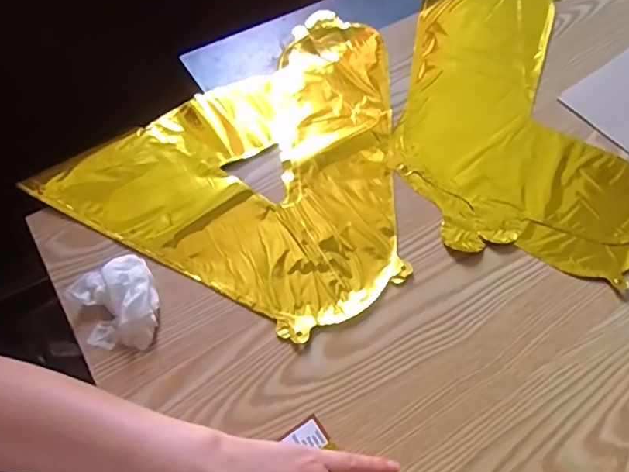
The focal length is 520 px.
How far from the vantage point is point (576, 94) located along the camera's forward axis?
0.57 meters

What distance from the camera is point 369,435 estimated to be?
1.276 ft

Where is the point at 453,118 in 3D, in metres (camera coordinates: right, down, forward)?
(0.148, -0.124, 0.550)

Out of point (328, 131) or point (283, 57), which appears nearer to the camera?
point (328, 131)

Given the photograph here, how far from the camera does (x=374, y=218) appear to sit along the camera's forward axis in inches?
19.26

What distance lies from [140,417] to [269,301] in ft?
0.47

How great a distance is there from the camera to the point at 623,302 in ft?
1.45

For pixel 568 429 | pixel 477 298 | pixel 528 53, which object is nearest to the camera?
pixel 568 429

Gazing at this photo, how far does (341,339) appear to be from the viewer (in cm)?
42.7

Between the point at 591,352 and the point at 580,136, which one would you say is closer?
the point at 591,352

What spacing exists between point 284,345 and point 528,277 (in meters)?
0.22

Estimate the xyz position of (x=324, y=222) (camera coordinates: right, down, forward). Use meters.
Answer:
(0.010, -0.013, 0.490)

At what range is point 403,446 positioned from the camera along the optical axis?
384mm

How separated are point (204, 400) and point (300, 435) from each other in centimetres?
7.9

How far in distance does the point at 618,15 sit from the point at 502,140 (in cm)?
27.4

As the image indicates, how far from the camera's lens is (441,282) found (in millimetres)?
454

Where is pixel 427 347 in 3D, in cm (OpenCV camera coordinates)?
(9.3, 9.2, 42.4)

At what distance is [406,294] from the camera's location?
44.8 cm

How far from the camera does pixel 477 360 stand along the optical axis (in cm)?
41.8

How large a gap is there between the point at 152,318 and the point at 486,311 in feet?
0.91

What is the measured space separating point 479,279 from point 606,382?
12.7cm

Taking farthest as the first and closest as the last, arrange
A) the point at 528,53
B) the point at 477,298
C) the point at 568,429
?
the point at 528,53 > the point at 477,298 > the point at 568,429

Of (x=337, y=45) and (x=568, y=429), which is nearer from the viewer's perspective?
(x=568, y=429)
